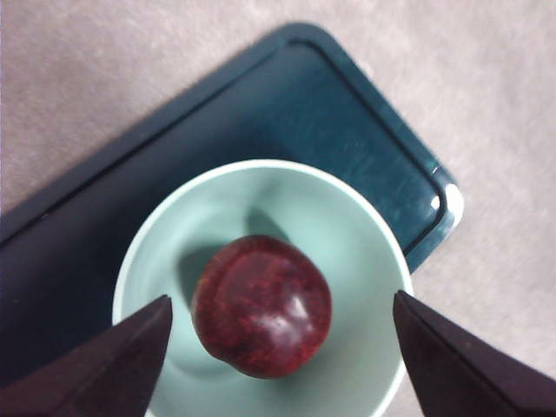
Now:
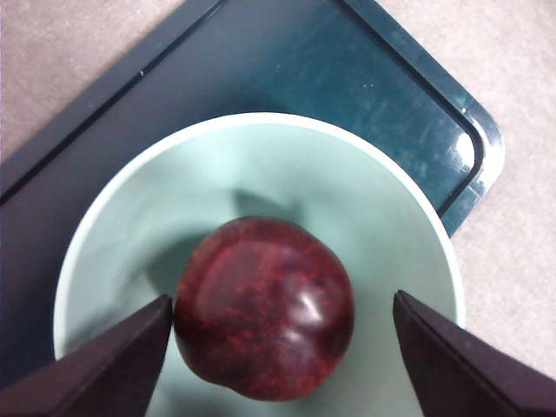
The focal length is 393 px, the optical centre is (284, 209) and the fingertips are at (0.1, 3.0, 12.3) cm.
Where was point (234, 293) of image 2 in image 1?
[247, 287]
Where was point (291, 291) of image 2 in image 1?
[287, 291]
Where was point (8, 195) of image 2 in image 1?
[67, 197]
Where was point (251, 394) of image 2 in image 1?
[246, 368]
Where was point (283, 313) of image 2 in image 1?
[281, 306]
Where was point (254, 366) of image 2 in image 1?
[254, 343]
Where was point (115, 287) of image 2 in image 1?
[152, 277]
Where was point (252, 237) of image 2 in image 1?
[262, 249]
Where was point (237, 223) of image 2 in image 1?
[251, 239]
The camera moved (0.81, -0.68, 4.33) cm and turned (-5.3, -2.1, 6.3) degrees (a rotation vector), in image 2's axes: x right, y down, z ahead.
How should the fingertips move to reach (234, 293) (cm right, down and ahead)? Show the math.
In image 1: (247, 287)
Lens distortion: small
With the camera's turn undone = (247, 287) rotated by (5.3, 2.1, -6.3) degrees = (269, 252)
Shift in y = 252 - 293 = -41 px
Pixels from centre = 252 - 209 = 43 px
Depth = (focal length · move down - pixels from centre · move ahead) / shift = (393 · (-0.68) - 43 · 4.33) / (-41) = (-267.24 - 186.19) / (-41) = -453.43 / (-41) = 11.1 cm
Right of the camera = (x - centre x) · depth / focal length = (234 - 284) · 11.1 / 393 = -1.4 cm
Down from the camera = (y - centre y) · depth / focal length = (293 - 209) · 11.1 / 393 = 2.4 cm
From the fingertips = (right, down, depth) - fingertips = (-1.4, 2.4, 11.1) - (0.1, 3.0, 12.3) = (-1.5, -0.6, -1.2) cm
If I closed now, would that point be between the fingertips? maybe
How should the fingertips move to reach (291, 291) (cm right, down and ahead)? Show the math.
In image 1: (287, 291)
Lens distortion: small
With the camera's turn undone = (287, 291) rotated by (5.3, 2.1, -6.3) degrees = (308, 252)
Shift in y = 252 - 291 = -39 px
Pixels from centre = 252 - 209 = 43 px
Depth = (focal length · move down - pixels from centre · move ahead) / shift = (393 · (-0.68) - 43 · 4.33) / (-39) = (-267.24 - 186.19) / (-39) = -453.43 / (-39) = 11.6 cm
Right of the camera = (x - centre x) · depth / focal length = (291 - 284) · 11.6 / 393 = 0.2 cm
Down from the camera = (y - centre y) · depth / focal length = (291 - 209) · 11.6 / 393 = 2.4 cm
From the fingertips = (right, down, depth) - fingertips = (0.2, 2.4, 11.6) - (0.1, 3.0, 12.3) = (0.1, -0.6, -0.7) cm
If I closed now, would that point be between the fingertips? yes
